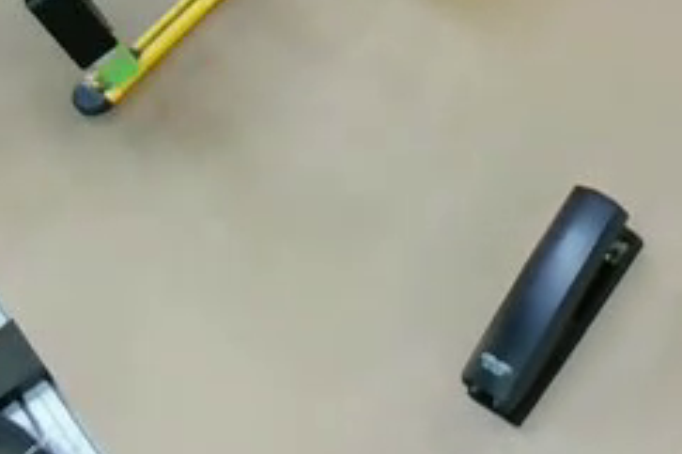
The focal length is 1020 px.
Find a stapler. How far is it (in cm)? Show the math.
Pixel: (553, 300)
Edge pixels: (488, 407), (616, 201)
Apparent size = sqrt((616 - 488)^2 + (407 - 201)^2) = 243 px
Real size: about 11.7 cm
Depth = focal length * real size / apparent size = 1020 * 11.7 / 243 = 49.1 cm
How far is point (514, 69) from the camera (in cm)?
61.4
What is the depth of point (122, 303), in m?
0.61
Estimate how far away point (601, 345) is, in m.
0.51
